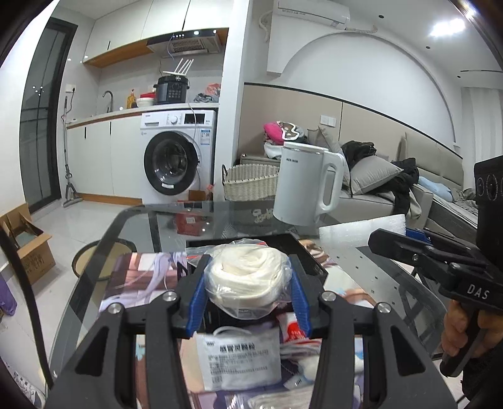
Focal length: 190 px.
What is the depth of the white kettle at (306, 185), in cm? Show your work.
Physical span: about 18.2 cm
Opposite edges: (277, 181), (341, 191)
Apparent span = sqrt((341 - 277)^2 + (191 - 181)^2) = 65 px
Depth = focal length * physical span / apparent span = 190 * 18.2 / 65 = 53.2 cm
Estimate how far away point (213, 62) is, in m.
1.55
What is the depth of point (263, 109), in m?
1.70
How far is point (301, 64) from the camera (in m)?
1.52
